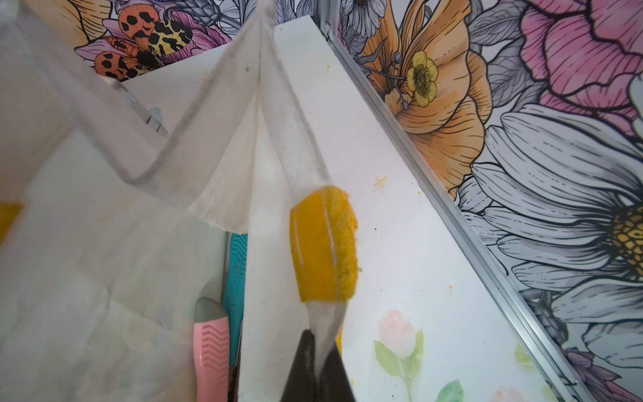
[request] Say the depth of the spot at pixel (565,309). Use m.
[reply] around 0.271 m
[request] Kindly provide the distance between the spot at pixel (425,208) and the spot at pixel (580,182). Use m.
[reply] around 0.139 m
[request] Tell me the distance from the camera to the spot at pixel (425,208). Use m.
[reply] around 0.307 m
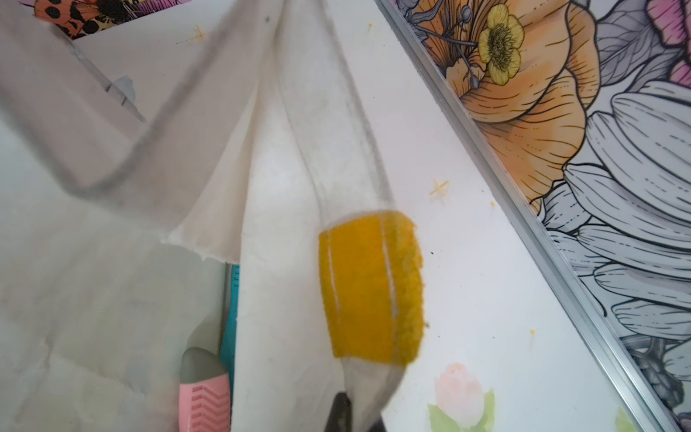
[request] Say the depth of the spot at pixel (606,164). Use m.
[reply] around 0.250 m
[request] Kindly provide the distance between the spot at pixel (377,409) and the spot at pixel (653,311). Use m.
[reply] around 0.328 m
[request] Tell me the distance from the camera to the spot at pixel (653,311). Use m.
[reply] around 0.256 m
